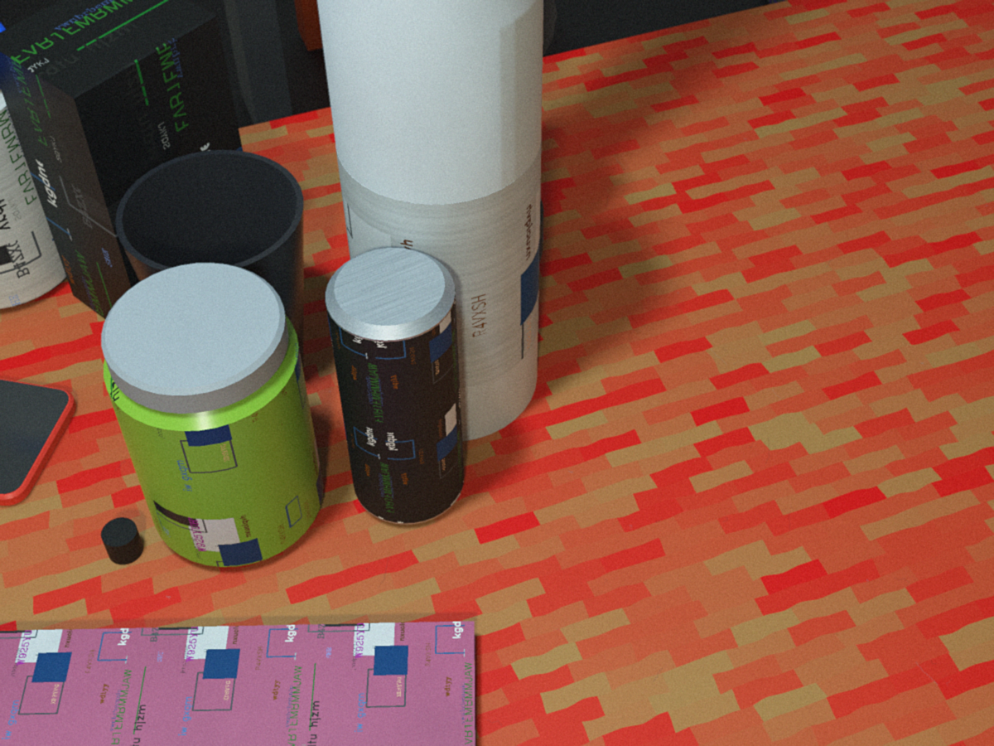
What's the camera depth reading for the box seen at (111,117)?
About 601 mm
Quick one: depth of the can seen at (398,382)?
About 549 mm
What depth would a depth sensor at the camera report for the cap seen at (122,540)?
About 607 mm
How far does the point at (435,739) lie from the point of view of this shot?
About 544 mm
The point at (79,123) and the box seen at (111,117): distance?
About 16 mm
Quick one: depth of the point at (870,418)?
About 669 mm
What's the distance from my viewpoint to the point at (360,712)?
About 552 mm
